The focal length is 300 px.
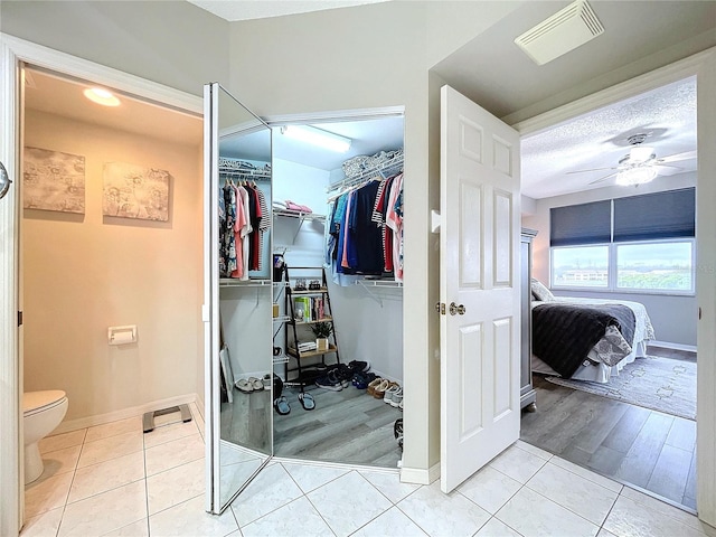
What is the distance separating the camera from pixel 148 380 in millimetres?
2494

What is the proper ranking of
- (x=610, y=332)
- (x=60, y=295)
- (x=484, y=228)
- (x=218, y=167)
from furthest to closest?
(x=610, y=332) > (x=60, y=295) > (x=484, y=228) > (x=218, y=167)

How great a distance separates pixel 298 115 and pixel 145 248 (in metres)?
1.76

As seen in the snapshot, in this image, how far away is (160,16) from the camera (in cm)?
163

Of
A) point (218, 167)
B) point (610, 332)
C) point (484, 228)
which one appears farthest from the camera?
point (610, 332)

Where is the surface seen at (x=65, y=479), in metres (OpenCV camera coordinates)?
(-1.65, 1.19, 1.66)

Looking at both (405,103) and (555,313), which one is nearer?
(405,103)

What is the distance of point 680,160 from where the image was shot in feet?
12.6

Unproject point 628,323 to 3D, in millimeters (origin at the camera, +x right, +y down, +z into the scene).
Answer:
(2984, 612, 3262)

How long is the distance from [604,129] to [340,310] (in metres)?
3.39

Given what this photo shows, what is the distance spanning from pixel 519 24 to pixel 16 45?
225 centimetres

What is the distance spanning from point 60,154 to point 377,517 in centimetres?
311

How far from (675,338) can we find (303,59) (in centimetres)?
623

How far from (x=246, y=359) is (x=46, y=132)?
2186 mm

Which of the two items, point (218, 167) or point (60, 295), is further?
point (60, 295)

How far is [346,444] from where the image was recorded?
2.01 meters

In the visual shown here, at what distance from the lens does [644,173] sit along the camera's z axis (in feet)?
11.5

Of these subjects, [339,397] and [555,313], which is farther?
[555,313]

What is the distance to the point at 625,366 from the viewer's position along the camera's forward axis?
361 cm

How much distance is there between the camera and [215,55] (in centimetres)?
182

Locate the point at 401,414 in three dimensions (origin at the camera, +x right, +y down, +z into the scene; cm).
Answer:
(35, 120, 243)

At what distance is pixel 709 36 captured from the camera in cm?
141

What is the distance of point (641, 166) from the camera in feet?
11.6
